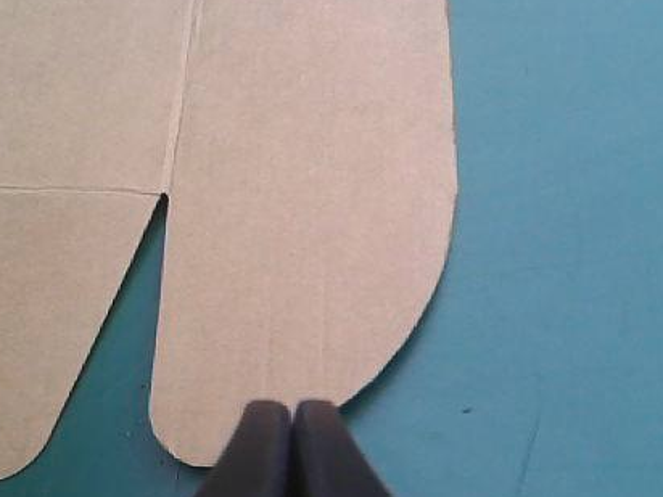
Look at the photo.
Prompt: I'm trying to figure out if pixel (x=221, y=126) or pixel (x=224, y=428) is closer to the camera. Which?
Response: pixel (x=224, y=428)

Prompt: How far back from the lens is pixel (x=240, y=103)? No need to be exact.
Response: approx. 9 inches

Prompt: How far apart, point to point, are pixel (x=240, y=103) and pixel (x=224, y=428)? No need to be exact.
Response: approx. 4 inches

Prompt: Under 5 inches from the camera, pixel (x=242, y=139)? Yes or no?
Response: no

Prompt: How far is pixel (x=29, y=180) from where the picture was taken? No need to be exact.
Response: approx. 9 inches

